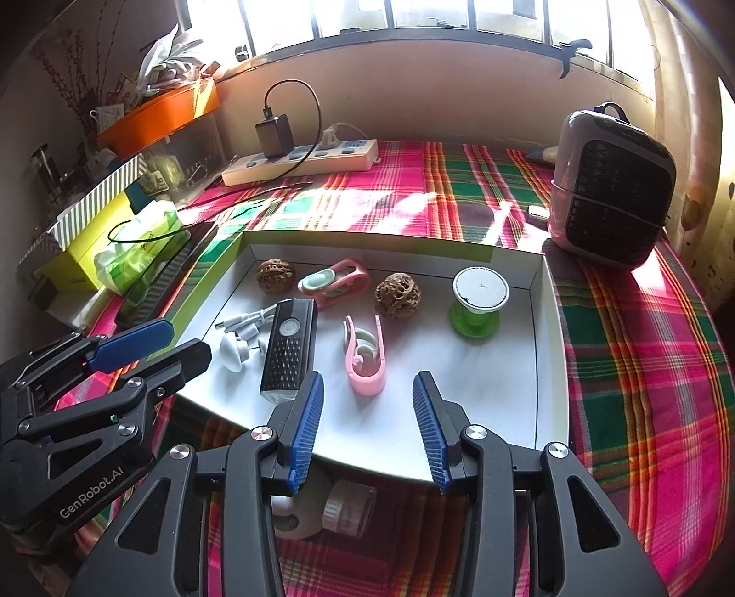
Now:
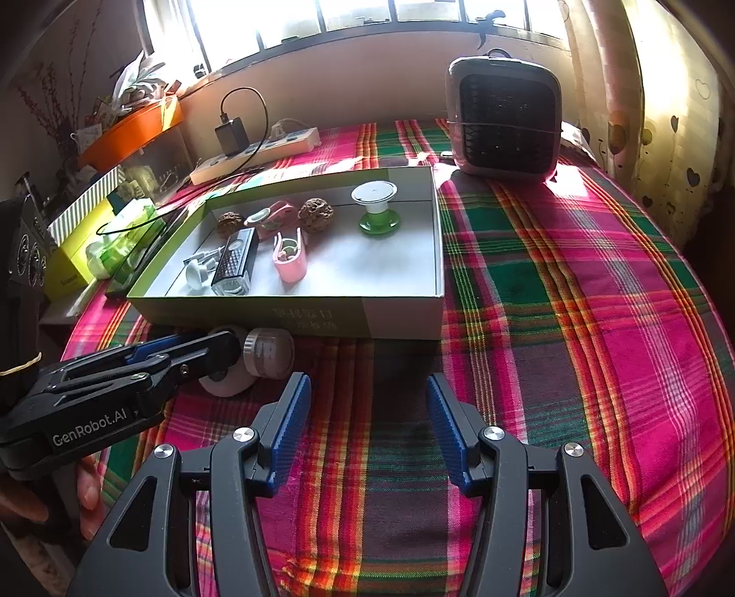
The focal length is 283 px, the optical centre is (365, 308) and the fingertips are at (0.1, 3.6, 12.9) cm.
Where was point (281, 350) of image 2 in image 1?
[366, 518]
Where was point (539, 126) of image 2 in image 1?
[648, 216]
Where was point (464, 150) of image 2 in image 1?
[566, 225]
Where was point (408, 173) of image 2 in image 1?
[513, 257]
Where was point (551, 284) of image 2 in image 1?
[632, 421]
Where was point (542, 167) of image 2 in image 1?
[637, 260]
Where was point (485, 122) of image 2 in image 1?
[598, 199]
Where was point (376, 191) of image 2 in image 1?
[485, 288]
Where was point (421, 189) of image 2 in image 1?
[521, 274]
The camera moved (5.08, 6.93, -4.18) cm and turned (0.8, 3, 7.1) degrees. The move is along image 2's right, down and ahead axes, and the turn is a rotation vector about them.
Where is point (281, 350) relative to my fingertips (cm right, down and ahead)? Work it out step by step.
Same point in image 1: (366, 518)
Lens distortion: too large to triangulate
Estimated depth: about 13.9 cm
Right of the camera: about -4.3 cm
Down from the camera: about 2.1 cm
Offset = (right, down, depth) - fingertips = (-4.3, 2.1, 13.9) - (0.1, 3.6, 12.9) = (-4.4, -1.5, 1.0) cm
Would closing now pinch that exact spot? maybe
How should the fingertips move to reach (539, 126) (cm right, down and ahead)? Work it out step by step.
Same point in image 1: (648, 216)
Lens distortion: too large to triangulate
Estimated depth: about 18.4 cm
Right of the camera: about 16.2 cm
Down from the camera: about -16.9 cm
Offset = (right, down, depth) - fingertips = (16.2, -16.9, 18.4) - (0.1, 3.6, 12.9) = (16.1, -20.5, 5.5) cm
Would closing now pinch that exact spot? no
